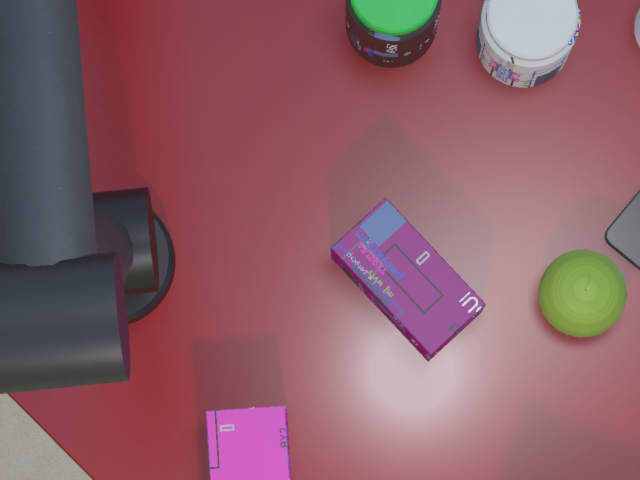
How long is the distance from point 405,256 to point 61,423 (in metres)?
0.337

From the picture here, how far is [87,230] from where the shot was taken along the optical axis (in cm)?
172.2

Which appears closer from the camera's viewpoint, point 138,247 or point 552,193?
point 138,247

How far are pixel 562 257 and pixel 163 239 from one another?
34.4 cm

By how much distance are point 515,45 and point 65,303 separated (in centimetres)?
60.7

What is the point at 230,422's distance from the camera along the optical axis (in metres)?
2.147

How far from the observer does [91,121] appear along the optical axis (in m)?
2.259

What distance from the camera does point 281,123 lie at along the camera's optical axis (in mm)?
2257

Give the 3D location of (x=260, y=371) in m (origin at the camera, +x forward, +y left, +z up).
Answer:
(2.231, 0.052, -0.115)

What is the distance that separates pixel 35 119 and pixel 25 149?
0.023 meters

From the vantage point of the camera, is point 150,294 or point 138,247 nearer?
point 138,247

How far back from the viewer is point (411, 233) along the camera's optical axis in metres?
2.165

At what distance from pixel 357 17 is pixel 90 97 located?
273 millimetres

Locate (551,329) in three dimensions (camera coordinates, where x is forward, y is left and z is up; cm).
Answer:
(223.3, -20.2, -7.8)

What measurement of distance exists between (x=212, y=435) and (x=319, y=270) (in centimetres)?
19.0

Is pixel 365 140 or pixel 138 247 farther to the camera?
pixel 365 140

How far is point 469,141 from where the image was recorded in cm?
225.3

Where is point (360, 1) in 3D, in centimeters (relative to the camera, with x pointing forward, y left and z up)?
(211.9, -3.4, 19.7)

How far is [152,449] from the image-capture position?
222.4cm

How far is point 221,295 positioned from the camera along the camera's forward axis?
223.9 centimetres

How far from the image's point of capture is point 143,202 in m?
2.081
